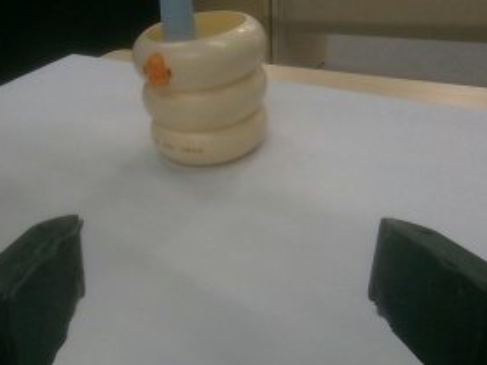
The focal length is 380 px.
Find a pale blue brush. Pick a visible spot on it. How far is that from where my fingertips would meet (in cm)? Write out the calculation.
Where the fingertips would meet: at (221, 231), depth ≈ 11.2 cm
Pale blue brush: at (182, 30), depth ≈ 28.0 cm
Ahead = object depth - fingertip depth = 28.0 - 11.2 = 16.8 cm
Right of the fingertips ≈ -1.6 cm
Down from the fingertips ≈ -13.9 cm
Distance = √(ahead² + right² + down²) = √(16.8² + (-1.6)² + (-13.9)²) = 21.9 cm
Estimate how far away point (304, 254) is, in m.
0.23
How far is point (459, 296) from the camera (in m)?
0.07
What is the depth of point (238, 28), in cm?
26.8
